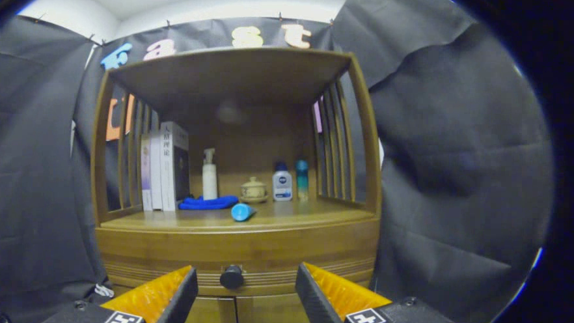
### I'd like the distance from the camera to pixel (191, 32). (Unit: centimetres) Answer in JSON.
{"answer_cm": 110.8}

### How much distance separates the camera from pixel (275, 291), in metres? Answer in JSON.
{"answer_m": 0.297}

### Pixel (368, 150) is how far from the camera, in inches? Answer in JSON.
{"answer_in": 15.2}

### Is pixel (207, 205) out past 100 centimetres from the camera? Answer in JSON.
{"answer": false}

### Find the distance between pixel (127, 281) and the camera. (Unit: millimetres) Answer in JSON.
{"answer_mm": 243}

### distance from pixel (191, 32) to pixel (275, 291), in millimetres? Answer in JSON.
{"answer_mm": 1696}

